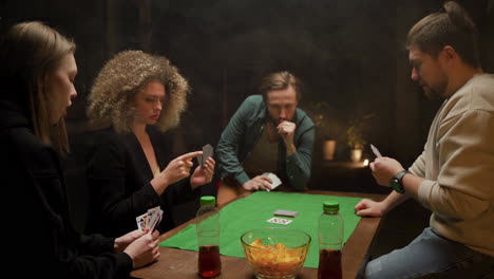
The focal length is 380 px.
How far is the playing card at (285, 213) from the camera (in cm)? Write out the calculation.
Edges: (273, 212), (298, 214)
Real size ≈ 12.5 cm
Apparent size = √((298 - 273)² + (214 - 212)²) = 25 px
Distance = focal length × real size / apparent size = 380 × 12.5 / 25 = 190.0 cm
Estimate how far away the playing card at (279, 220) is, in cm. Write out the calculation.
Edges: (267, 219), (291, 222)
Real size ≈ 11.3 cm
Apparent size = √((291 - 267)² + (222 - 219)²) = 24 px
Distance = focal length × real size / apparent size = 380 × 11.3 / 24 = 178.9 cm
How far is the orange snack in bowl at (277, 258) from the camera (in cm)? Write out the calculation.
Edges: (247, 254), (306, 254)
Real size ≈ 18.2 cm
Apparent size = 306 - 247 = 59 px
Distance = focal length × real size / apparent size = 380 × 18.2 / 59 = 117.2 cm
